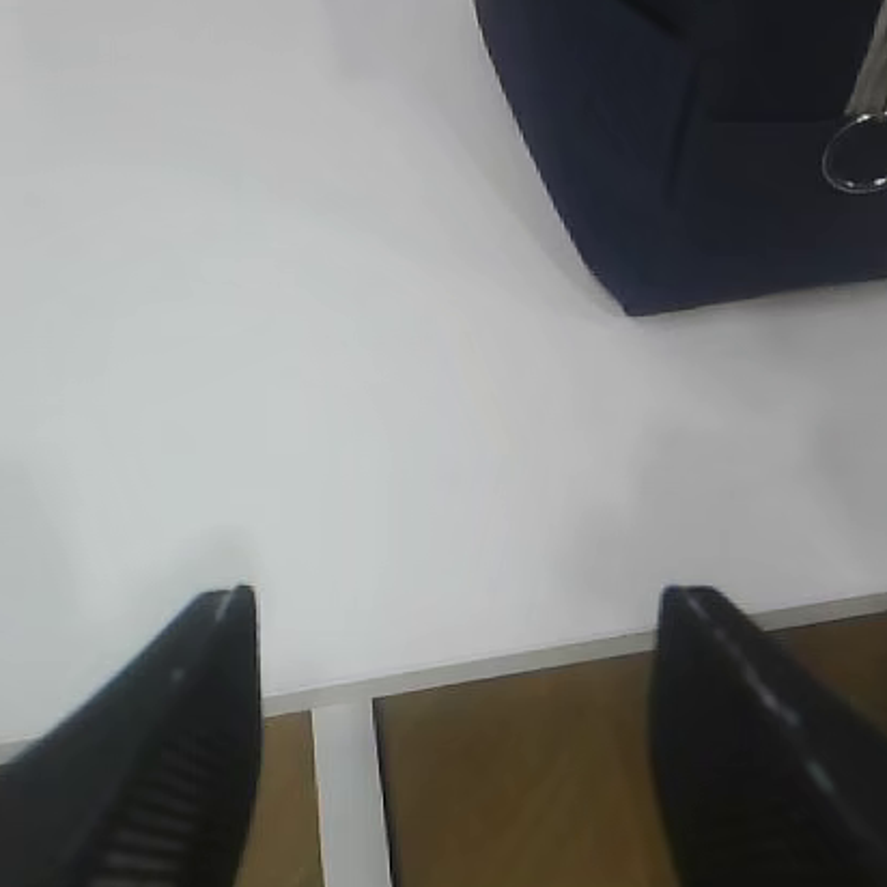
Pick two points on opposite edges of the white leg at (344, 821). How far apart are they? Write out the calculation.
Real span ≈ 3.0 cm
Endpoints: (322, 824), (384, 817)
Span in pixels = √((384 - 322)² + (824 - 817)²) = 62 px
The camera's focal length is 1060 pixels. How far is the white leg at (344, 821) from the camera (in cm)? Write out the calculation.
Depth = focal length × real span / span in pixels = 1060 × 3.0 / 62 = 51.3 cm
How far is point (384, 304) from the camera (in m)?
0.478
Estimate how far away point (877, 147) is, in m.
0.399
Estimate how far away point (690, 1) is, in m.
0.352
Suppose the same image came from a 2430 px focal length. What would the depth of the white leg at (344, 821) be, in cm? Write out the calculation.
Depth = focal length × real span / span in pixels = 2430 × 3.0 / 62 = 117.6 cm
